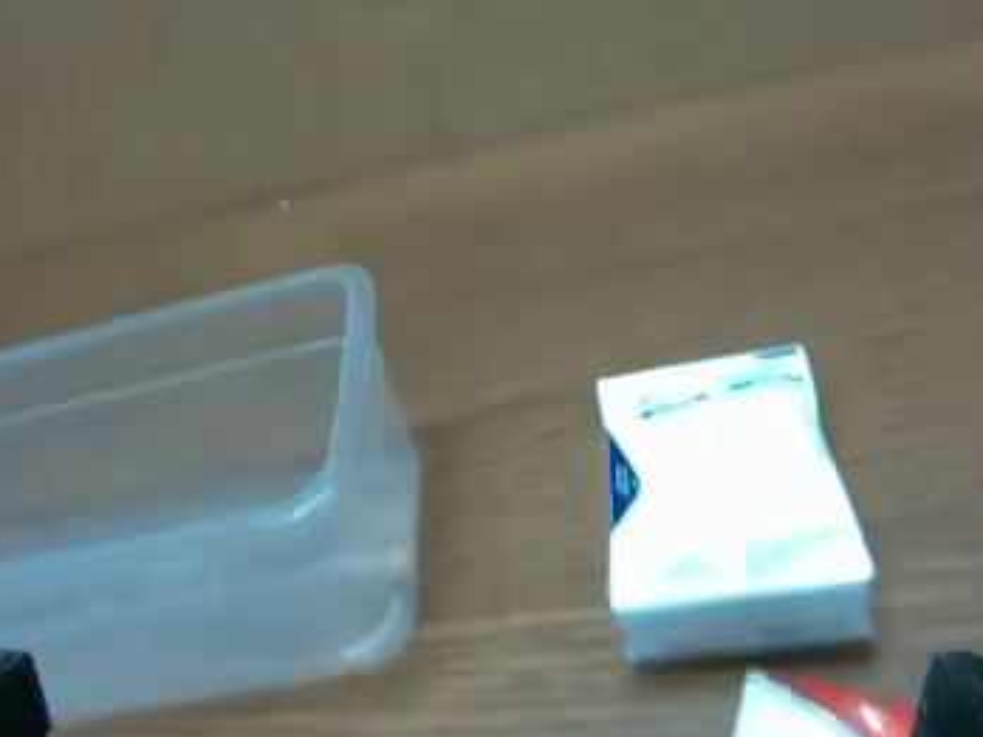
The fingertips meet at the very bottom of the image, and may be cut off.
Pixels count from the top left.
Distance from the fingertips to the white box at (741, 577): 0.207 m.
The forward distance from the fingertips along the gripper's pointing direction to the container at (114, 498) is 0.312 m.
To be in line with the container at (114, 498), the fingertips should slide 0.176 m left.
